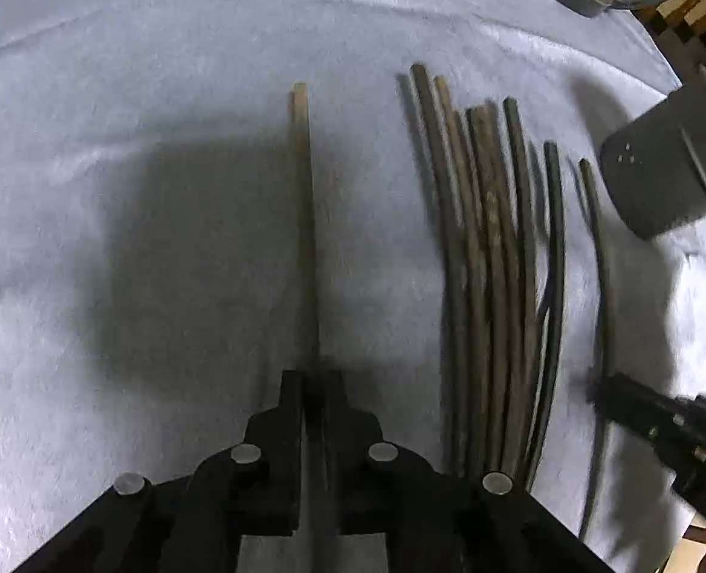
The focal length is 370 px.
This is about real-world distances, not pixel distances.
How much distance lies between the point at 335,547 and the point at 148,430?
8.3 centimetres

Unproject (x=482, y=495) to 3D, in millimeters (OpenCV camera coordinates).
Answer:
(28, 43, 66)

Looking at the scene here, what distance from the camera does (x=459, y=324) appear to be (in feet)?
0.458

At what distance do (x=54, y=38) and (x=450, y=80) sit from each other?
0.740ft

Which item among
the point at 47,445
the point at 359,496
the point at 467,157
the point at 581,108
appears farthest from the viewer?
the point at 581,108

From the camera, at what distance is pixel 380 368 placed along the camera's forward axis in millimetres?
132

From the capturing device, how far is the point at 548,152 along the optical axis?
0.558 feet

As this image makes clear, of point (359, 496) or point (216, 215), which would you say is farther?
point (216, 215)

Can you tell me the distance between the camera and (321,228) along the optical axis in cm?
13.7

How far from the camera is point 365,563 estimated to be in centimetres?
11.8

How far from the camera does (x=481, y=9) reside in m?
0.196

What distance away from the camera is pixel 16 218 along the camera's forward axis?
106mm

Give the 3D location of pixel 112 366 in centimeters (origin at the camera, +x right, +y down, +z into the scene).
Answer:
(-8.4, 2.9, 10.9)

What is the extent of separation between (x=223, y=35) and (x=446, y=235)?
0.470 feet

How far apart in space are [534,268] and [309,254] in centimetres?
9.7

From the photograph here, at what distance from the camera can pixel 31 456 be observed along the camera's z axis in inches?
3.63

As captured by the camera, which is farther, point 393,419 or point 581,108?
point 581,108

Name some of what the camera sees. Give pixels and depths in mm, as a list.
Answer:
- round table (64,83): 121 mm
- dark chopstick (304,211): 136 mm
